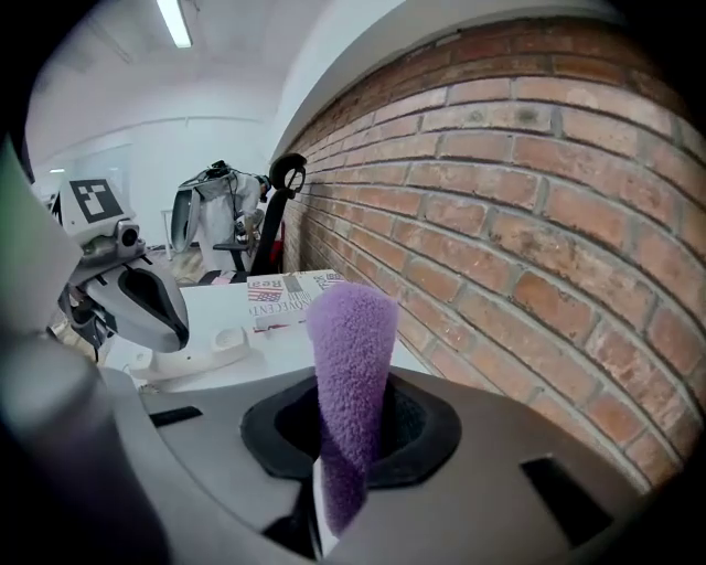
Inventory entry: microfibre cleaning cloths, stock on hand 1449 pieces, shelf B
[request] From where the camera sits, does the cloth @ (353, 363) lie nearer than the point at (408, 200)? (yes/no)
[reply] Yes.
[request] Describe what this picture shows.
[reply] A wide-angle view from a robot's gripper shows a fuzzy purple item in front of a white table, with a brick wall on the right and another robot arm on the left.
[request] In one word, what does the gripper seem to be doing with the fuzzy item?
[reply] Holding
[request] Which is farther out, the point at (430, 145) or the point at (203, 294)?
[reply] The point at (203, 294).
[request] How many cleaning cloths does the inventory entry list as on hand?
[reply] The entry lists 1449 pieces on hand.
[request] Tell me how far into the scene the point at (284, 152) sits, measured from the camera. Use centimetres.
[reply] 153.2 cm.
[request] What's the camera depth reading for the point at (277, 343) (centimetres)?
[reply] 28.4 cm.
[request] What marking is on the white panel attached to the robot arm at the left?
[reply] A black and white square marker
